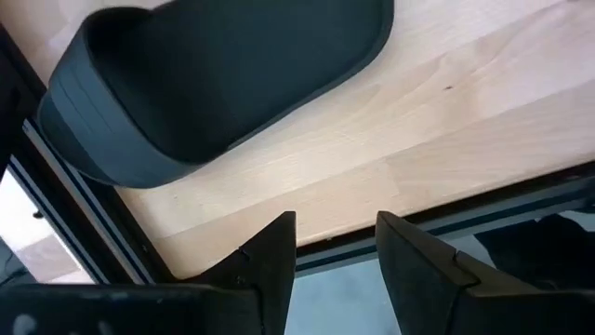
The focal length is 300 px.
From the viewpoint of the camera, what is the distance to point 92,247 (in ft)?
0.94

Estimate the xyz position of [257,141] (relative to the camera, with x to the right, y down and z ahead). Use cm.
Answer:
(-3.2, -2.1, 22.9)

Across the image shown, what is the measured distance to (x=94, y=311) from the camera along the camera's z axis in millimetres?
36

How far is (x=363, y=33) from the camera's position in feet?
0.52

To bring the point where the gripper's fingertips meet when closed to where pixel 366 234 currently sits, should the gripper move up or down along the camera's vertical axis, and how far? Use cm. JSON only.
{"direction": "down", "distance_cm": 3.3}

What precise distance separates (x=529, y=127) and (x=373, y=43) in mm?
116

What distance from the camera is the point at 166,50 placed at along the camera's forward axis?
0.18 meters

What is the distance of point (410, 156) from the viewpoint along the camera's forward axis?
8.25 inches

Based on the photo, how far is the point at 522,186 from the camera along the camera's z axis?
0.657 ft

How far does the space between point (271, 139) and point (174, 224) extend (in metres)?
0.13

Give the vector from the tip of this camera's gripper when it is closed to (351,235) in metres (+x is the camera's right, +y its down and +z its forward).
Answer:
(0.032, 0.034, 0.135)

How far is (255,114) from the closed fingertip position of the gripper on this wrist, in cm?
10.0

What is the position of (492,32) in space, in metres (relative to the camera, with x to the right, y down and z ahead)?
(0.111, -0.080, 0.172)

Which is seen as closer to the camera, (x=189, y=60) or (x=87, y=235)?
(x=189, y=60)

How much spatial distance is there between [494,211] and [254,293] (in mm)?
205

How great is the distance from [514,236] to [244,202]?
20.5 centimetres

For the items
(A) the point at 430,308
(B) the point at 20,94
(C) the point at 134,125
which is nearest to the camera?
(A) the point at 430,308

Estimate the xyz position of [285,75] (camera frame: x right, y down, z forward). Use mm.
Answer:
(-8, -54, 173)

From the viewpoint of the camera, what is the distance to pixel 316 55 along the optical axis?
0.17 metres

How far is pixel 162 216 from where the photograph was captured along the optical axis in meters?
0.28

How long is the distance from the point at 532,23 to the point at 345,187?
149mm

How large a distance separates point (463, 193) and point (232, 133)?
0.17m

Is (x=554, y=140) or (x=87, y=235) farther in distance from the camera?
(x=87, y=235)

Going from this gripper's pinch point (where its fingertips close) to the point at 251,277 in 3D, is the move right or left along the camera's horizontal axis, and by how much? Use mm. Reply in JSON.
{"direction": "left", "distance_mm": 20}

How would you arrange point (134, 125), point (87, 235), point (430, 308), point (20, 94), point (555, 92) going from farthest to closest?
1. point (87, 235)
2. point (20, 94)
3. point (555, 92)
4. point (134, 125)
5. point (430, 308)

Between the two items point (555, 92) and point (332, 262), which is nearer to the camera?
point (555, 92)

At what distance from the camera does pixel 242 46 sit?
0.17 m
